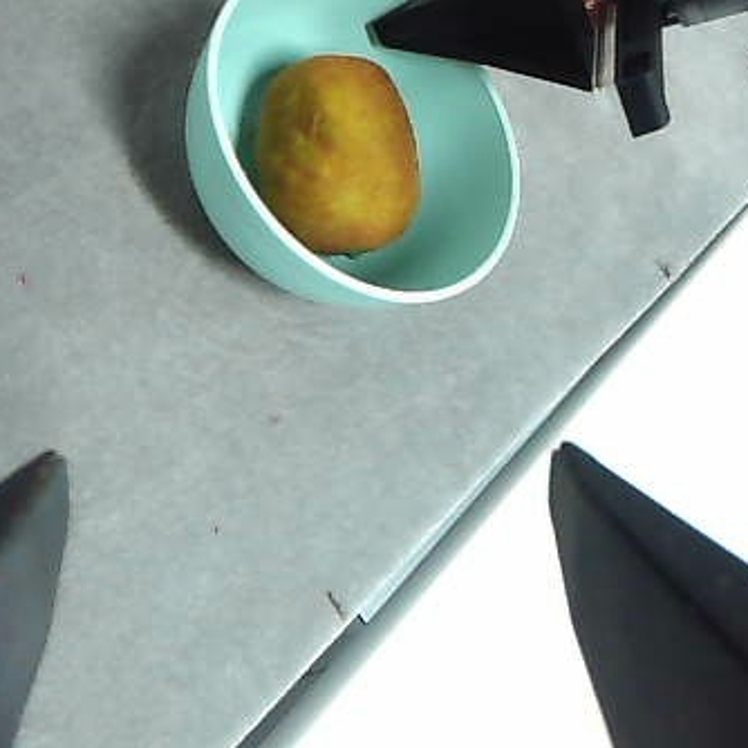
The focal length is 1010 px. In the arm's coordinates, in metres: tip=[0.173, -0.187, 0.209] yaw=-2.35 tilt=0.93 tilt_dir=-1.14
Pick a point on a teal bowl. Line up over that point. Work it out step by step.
Teal bowl: pixel (303, 7)
Spot straight below the gripper: (23, 643)
Gap right in the image ≈ 0.061 m
Gap up in the image ≈ 0.203 m
Image right, in the arm's axes = (cos(yaw), sin(yaw)) = (cos(-2.35), sin(-2.35)) = (-0.703, -0.711)
Image up, in the arm's axes = (-sin(yaw), cos(yaw)) = (0.711, -0.703)
Move = gap right × image right + gap up × image up = 0.061 × (-0.703, -0.711) + 0.203 × (0.711, -0.703) = (0.101, -0.186) m
Target = tip + move = (0.173, -0.187) + (0.101, -0.186) = (0.274, -0.373) m
Length of the move = √(0.101² + (-0.186)²) = 0.212 m
Lined up to begin with (within 0.02 m)? 0.212 ≥ 0.02, so no
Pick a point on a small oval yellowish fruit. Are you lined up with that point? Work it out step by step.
Small oval yellowish fruit: pixel (337, 162)
Spot straight below the gripper: (23, 643)
Gap right in the image ≈ 0.072 m
Gap up in the image ≈ 0.141 m
Image right, in the arm's axes = (cos(yaw), sin(yaw)) = (cos(-2.35), sin(-2.35)) = (-0.703, -0.711)
Image up, in the arm's axes = (-sin(yaw), cos(yaw)) = (0.711, -0.703)
Move = gap right × image right + gap up × image up = 0.072 × (-0.703, -0.711) + 0.141 × (0.711, -0.703) = (0.050, -0.150) m
Target = tip + move = (0.173, -0.187) + (0.050, -0.150) = (0.223, -0.337) m
Length of the move = √(0.050² + (-0.150)²) = 0.158 m
Lined up (within 0.02 m)? 0.158 ≥ 0.02, so no
